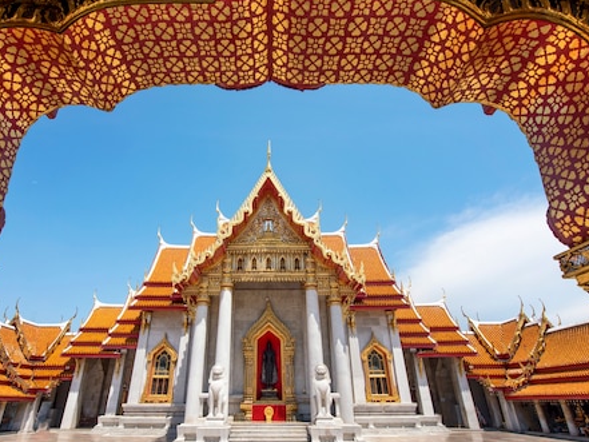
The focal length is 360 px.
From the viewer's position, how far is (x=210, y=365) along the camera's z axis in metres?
12.1

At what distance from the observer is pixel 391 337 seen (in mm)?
14752

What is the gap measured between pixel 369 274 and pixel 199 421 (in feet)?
32.9

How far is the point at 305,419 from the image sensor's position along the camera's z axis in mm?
11322

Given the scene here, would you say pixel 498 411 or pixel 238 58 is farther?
pixel 498 411

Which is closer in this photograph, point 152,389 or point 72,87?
point 72,87

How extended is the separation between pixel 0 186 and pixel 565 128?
4.25 meters

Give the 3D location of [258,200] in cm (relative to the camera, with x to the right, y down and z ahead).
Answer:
(-133, -68, 1288)

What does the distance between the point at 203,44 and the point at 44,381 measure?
21228mm

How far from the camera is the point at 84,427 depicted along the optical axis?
17513 mm

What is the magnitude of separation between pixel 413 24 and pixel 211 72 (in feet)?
5.07

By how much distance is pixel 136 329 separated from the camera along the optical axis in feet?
52.4

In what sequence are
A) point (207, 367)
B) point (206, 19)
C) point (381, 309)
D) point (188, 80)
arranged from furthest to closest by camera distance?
point (381, 309), point (207, 367), point (188, 80), point (206, 19)

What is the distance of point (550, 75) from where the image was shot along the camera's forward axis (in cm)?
265

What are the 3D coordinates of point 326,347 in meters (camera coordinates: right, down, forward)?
(1.07, 4.40, 12.38)

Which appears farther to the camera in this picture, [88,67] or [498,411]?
[498,411]

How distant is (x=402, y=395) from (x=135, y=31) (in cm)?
1461

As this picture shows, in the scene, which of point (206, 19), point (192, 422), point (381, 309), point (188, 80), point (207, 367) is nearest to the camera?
point (206, 19)

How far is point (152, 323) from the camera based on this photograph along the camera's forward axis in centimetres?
1487

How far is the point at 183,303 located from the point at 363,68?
41.6 ft

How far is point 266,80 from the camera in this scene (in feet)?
10.2

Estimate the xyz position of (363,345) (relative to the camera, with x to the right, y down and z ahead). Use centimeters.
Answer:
(274, 502, 1450)

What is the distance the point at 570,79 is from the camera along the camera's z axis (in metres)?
2.57
